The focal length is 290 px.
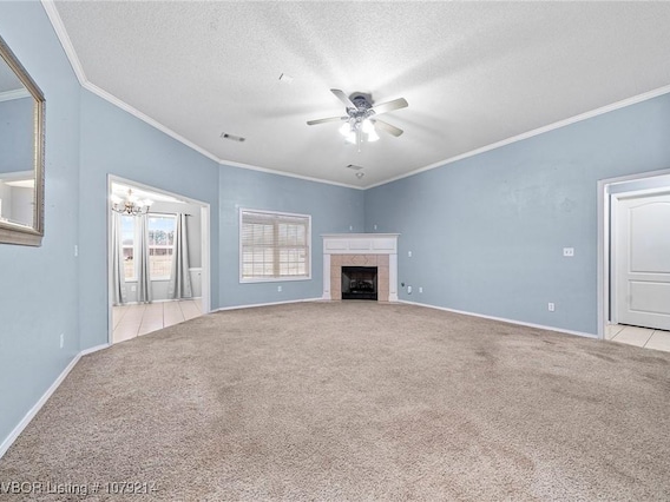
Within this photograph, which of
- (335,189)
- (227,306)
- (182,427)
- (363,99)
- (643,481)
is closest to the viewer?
(643,481)

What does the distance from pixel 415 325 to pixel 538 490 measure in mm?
3114

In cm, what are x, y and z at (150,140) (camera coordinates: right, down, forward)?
(-245, -148, 409)

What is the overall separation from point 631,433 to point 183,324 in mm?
5082

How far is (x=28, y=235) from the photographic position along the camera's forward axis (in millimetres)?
1973

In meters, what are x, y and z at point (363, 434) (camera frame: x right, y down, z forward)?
(0.18, 1.09, 1.73)

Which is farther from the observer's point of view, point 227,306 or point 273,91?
point 227,306

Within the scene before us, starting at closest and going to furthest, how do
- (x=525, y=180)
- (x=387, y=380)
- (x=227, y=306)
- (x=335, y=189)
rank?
(x=387, y=380), (x=525, y=180), (x=227, y=306), (x=335, y=189)

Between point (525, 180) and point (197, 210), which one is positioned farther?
point (197, 210)

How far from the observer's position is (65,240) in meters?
2.77

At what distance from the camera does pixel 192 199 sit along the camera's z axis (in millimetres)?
5001

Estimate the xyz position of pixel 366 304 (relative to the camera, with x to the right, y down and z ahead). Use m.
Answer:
(0.70, 1.16, 6.34)

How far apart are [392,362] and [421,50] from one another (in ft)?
9.43

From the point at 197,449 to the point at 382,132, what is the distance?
4183 mm

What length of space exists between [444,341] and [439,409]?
171cm

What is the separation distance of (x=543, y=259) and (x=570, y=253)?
1.13 feet

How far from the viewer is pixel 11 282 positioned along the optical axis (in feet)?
5.88

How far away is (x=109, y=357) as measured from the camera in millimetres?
3202

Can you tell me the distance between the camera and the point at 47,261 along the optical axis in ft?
7.69

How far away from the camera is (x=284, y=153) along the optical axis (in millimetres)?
5340

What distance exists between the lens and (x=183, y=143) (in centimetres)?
476

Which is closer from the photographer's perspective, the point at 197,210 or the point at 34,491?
the point at 34,491

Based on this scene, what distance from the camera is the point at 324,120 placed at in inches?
131
